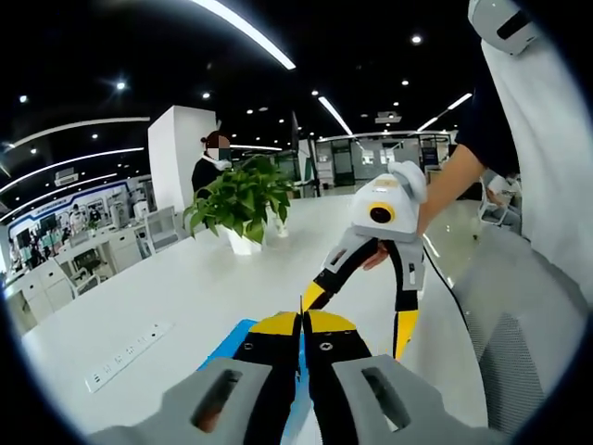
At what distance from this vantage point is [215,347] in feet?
0.896

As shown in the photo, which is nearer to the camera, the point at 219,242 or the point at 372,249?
the point at 372,249

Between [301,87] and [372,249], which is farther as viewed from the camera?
[301,87]

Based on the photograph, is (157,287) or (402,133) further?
(402,133)

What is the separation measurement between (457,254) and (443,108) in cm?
456.3

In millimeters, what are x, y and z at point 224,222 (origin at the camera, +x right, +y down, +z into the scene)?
(-224, -1, 553)

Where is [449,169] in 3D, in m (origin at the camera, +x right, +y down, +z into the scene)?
(0.238, -0.086, 0.235)

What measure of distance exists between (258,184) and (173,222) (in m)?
2.210

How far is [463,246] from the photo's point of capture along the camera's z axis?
79.08 inches

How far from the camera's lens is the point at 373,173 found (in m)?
5.309

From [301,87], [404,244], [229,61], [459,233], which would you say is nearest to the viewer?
[404,244]

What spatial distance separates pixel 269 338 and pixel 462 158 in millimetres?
345

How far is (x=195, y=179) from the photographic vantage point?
4.349 ft

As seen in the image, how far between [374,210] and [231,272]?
1.651 ft

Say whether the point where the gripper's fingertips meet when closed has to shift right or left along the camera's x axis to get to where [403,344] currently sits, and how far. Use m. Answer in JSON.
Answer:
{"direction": "right", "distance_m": 0.089}

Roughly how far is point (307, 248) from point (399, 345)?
546 mm

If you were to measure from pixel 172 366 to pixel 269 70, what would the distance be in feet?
11.652

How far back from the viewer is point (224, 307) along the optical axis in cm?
39.2

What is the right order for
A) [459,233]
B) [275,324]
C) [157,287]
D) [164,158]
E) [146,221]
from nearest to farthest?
[275,324], [157,287], [146,221], [459,233], [164,158]

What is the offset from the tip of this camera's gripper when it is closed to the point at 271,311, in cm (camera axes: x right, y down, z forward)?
(-6.1, 12.3, 25.4)

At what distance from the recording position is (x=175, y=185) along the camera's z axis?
8.810 ft

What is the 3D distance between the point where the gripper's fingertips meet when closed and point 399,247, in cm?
13.7

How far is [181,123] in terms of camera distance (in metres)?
2.539

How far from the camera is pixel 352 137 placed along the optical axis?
5254 mm

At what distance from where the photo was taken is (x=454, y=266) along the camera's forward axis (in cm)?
166.8

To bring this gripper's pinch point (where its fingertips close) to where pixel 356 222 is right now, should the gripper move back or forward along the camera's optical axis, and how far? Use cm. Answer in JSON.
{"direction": "forward", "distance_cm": 9.9}

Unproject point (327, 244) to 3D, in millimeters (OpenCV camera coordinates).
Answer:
(97, 74, 686)
